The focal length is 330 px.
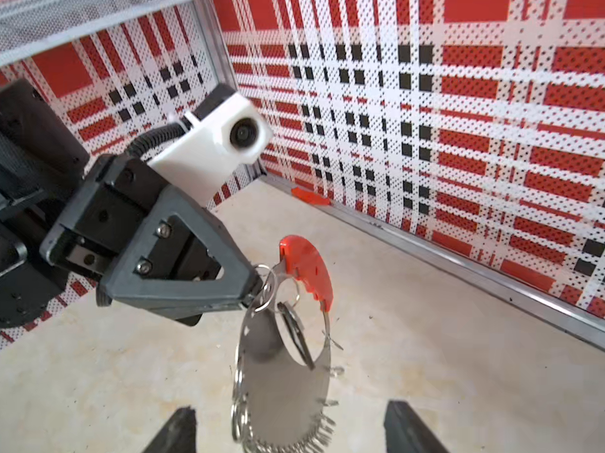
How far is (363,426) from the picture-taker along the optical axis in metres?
0.372

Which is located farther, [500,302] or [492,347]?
[500,302]

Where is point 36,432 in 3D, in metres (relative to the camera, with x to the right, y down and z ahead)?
(-0.380, 0.276, 0.441)

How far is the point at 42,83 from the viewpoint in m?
0.556

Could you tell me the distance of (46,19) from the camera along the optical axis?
1.676 feet

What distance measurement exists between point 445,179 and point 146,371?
532 mm

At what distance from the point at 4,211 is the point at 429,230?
0.571 metres

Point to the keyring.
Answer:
(272, 379)

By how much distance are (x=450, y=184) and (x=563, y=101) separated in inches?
6.87

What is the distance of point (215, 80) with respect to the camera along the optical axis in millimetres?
764

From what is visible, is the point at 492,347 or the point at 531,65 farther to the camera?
the point at 492,347

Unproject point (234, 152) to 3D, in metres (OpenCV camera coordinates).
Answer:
(-0.045, -0.045, 0.218)

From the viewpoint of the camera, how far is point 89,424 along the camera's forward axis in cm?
43.6

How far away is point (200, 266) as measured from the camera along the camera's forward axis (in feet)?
0.660

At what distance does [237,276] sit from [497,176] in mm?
426

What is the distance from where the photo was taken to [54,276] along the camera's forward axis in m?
0.229

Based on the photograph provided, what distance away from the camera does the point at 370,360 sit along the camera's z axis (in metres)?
0.430
